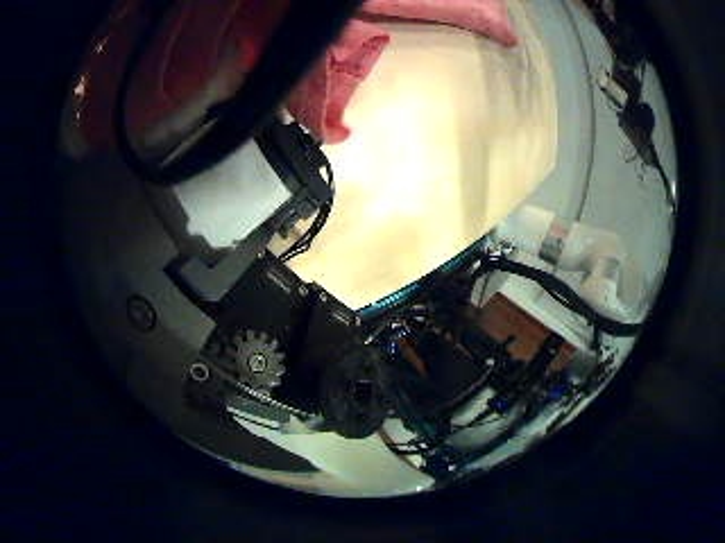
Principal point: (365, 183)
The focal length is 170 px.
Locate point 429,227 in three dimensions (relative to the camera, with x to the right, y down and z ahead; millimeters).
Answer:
(66, 46, 169)

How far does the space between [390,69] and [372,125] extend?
47 millimetres

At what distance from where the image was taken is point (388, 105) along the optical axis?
4.72 inches

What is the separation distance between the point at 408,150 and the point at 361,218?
0.067 metres

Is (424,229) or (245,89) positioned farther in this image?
(424,229)

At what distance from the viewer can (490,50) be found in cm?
14.9

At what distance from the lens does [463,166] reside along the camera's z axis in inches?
6.57

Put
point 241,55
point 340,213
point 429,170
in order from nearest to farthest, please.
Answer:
point 241,55
point 340,213
point 429,170

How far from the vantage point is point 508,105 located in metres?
0.183

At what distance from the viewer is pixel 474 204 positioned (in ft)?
0.637

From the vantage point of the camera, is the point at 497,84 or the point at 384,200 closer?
the point at 384,200

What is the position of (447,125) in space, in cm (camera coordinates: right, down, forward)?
(7.7, -5.4, 14.6)

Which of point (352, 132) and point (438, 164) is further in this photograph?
point (438, 164)

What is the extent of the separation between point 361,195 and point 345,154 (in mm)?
33

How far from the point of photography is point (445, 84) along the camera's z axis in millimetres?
134

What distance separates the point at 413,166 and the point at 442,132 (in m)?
0.044

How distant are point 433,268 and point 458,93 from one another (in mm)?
202

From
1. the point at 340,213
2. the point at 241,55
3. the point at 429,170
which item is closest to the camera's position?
the point at 241,55

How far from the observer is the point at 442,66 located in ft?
0.423

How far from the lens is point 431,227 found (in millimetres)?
170

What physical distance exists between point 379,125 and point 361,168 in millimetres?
34

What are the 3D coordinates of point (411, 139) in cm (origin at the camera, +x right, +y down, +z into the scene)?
(3.7, -3.6, 13.4)

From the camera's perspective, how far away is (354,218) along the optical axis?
13.2cm
